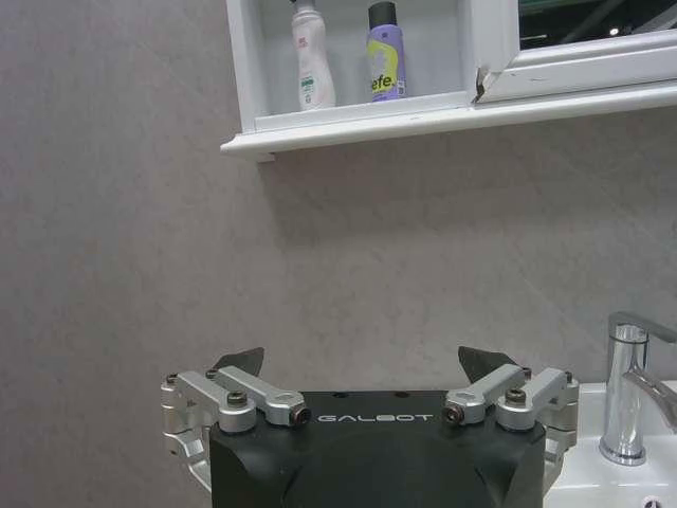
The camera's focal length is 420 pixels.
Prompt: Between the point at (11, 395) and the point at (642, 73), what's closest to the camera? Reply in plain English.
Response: Comparing how far the point at (11, 395) and the point at (642, 73) are from the camera, the nearer is the point at (642, 73).

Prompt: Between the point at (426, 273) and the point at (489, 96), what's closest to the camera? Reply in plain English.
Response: Comparing how far the point at (426, 273) and the point at (489, 96) are from the camera, the nearer is the point at (489, 96).

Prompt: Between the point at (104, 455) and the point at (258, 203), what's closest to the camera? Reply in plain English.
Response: Comparing how far the point at (104, 455) and the point at (258, 203) are from the camera, the nearer is the point at (258, 203).

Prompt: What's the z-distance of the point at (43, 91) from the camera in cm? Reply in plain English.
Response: From the lens, the point at (43, 91) is about 63.4 cm away.

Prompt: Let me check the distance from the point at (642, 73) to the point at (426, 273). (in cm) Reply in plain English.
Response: The distance separating the point at (642, 73) and the point at (426, 273) is roughly 33.6 cm.

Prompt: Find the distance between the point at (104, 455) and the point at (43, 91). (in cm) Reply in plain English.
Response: The distance separating the point at (104, 455) and the point at (43, 91) is roughly 61.2 cm.

